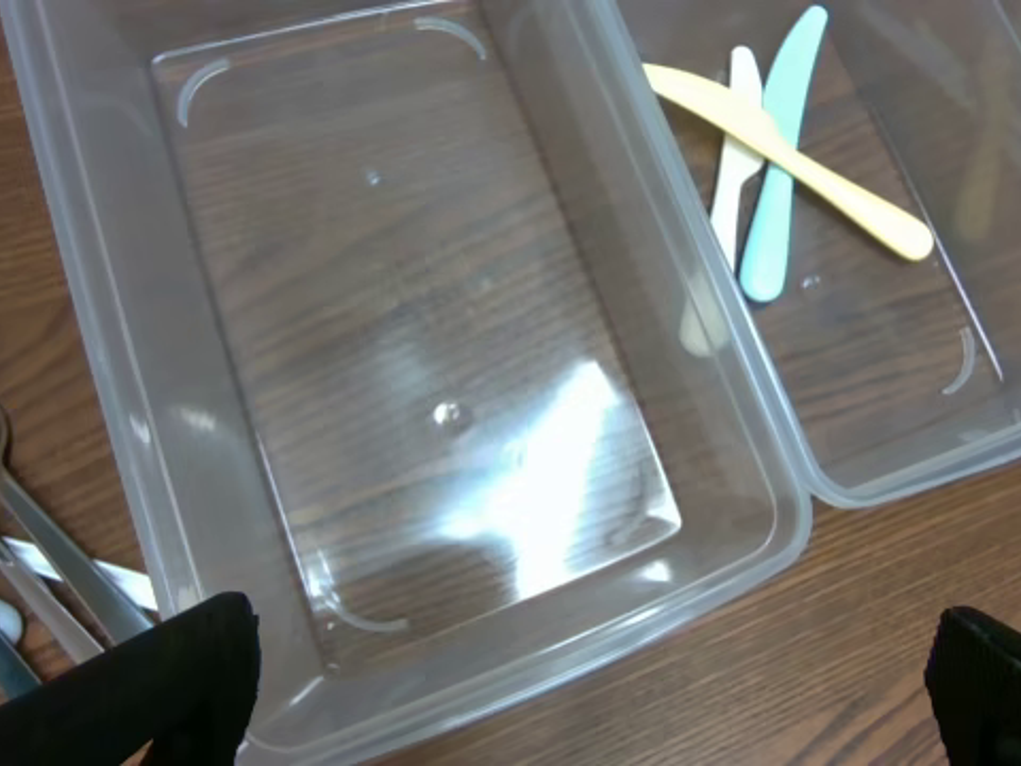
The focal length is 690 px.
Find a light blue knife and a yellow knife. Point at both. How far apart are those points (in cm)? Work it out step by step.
Light blue knife: pixel (796, 60), depth ≈ 36.6 cm
Yellow knife: pixel (696, 94), depth ≈ 34.1 cm
Difference in the image plane ≈ 6.4 cm
Depth difference = 36.6 − 34.1 = 2.5 cm
Total distance = √(difference in the image plane² + depth difference²) = √(6.4² + 2.5²) = 6.9 cm
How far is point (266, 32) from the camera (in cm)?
32.6
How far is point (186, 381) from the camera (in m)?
0.237
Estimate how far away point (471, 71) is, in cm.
34.2
